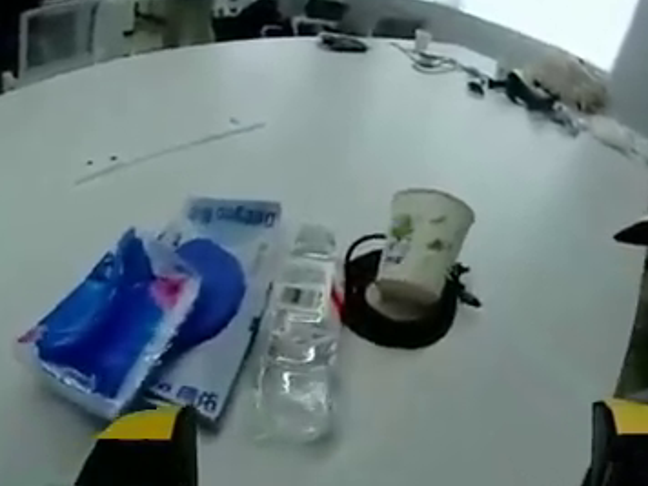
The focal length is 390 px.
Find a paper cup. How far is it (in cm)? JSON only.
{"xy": [432, 221], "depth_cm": 30.5}
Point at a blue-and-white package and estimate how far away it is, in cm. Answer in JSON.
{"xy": [110, 334], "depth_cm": 19.1}
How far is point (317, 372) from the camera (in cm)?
24.0
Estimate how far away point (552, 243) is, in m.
0.471
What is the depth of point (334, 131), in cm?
57.8
